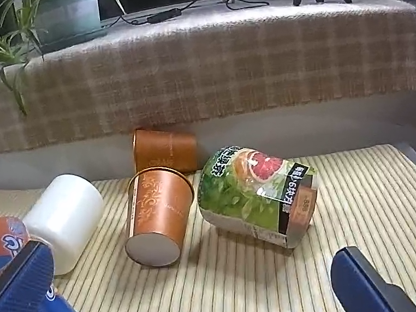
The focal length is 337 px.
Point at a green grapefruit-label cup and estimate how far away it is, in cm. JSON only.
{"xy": [255, 198], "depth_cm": 30.5}
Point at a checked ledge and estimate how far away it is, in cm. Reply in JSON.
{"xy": [187, 78], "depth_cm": 47.7}
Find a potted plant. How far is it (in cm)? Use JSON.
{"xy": [61, 6], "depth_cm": 56.2}
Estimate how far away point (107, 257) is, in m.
0.36
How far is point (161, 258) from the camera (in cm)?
32.6
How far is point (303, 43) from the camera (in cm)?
45.0
